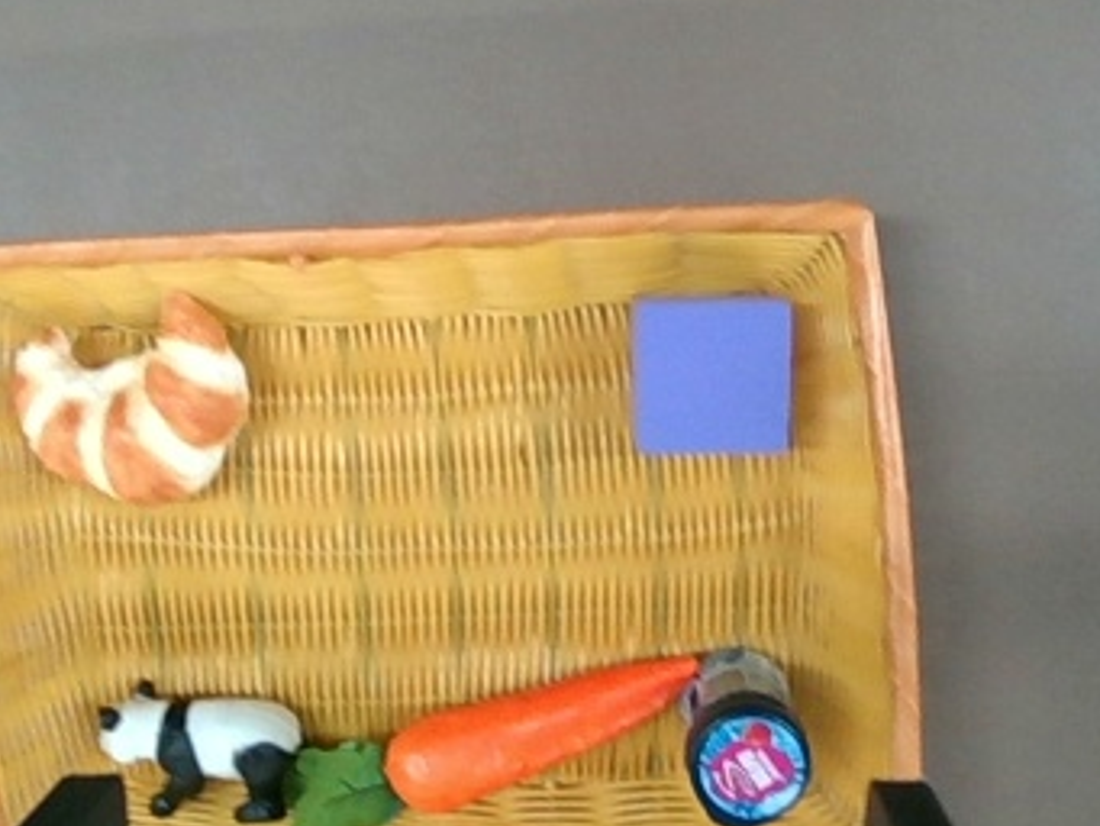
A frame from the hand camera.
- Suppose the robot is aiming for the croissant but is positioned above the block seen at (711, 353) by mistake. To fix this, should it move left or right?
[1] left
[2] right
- 1
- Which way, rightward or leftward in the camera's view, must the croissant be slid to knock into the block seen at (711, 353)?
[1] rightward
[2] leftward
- 1
